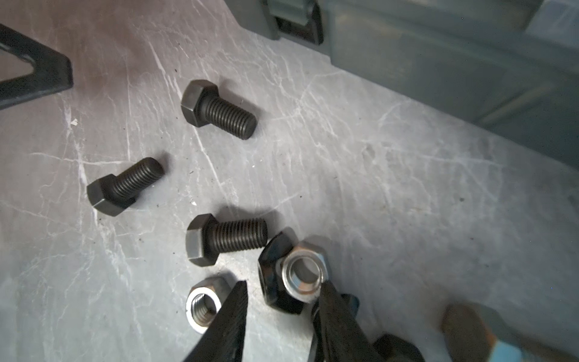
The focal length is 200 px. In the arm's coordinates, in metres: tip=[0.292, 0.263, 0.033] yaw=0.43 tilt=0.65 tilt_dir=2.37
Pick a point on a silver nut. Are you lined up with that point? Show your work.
Silver nut: pixel (304, 276)
Where the gripper would land if it went straight down: (285, 283)
Error right in the image ≈ 0.008 m
Error up in the image ≈ 0.002 m
Image right, in the arm's axes = (cos(yaw), sin(yaw)) = (cos(0.43), sin(0.43)) = (0.909, 0.417)
Image up, in the arm's axes = (-sin(yaw), cos(yaw)) = (-0.417, 0.909)
Move = error right × image right + error up × image up = 0.008 × (0.909, 0.417) + 0.002 × (-0.417, 0.909) = (0.006, 0.005) m
Target = tip + move = (0.292, 0.263) + (0.006, 0.005) = (0.298, 0.268) m
Length of the move = √(0.006² + 0.005²) = 0.008 m
Lined up (within 0.02 m)? 0.008 < 0.02, so yes
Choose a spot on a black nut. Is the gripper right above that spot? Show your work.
Black nut: pixel (272, 281)
Where the gripper would land if it went straight down: (285, 283)
Error right in the image ≈ -0.006 m
Error up in the image ≈ 0.002 m
Image right, in the arm's axes = (cos(yaw), sin(yaw)) = (cos(0.43), sin(0.43)) = (0.909, 0.417)
Image up, in the arm's axes = (-sin(yaw), cos(yaw)) = (-0.417, 0.909)
Move = error right × image right + error up × image up = -0.006 × (0.909, 0.417) + 0.002 × (-0.417, 0.909) = (-0.006, -0.001) m
Target = tip + move = (0.292, 0.263) + (-0.006, -0.001) = (0.286, 0.262) m
Length of the move = √((-0.006)² + (-0.001)²) = 0.006 m
Lined up (within 0.02 m)? 0.006 < 0.02, so yes
